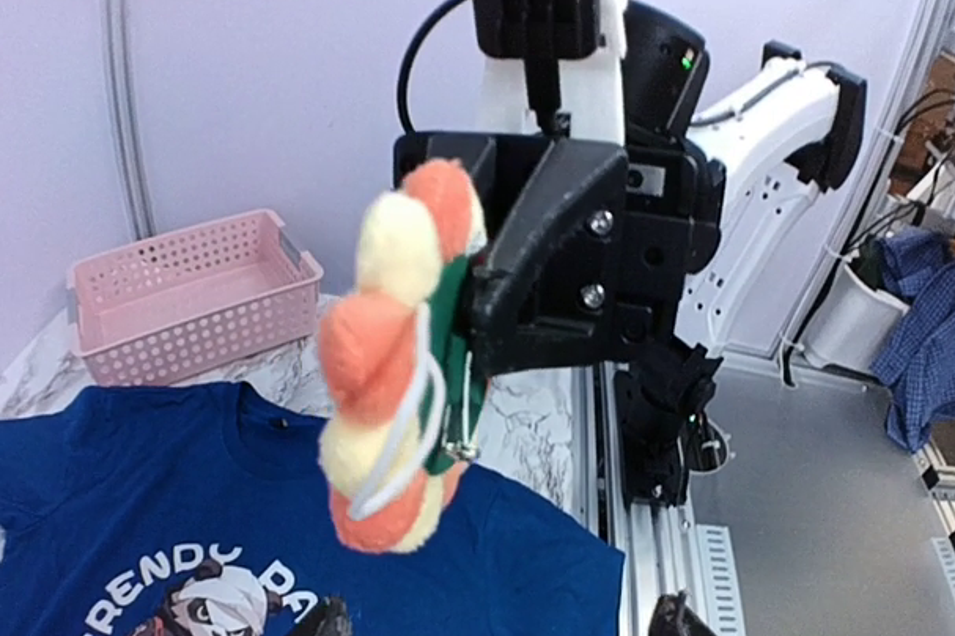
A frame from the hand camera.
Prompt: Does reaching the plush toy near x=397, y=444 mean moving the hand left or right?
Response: Left.

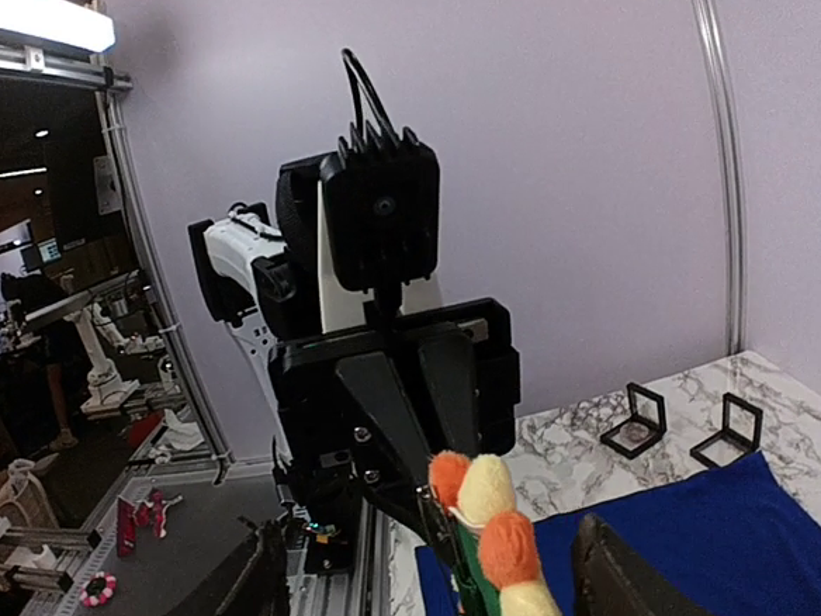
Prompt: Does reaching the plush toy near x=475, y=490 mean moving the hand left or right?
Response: Right.

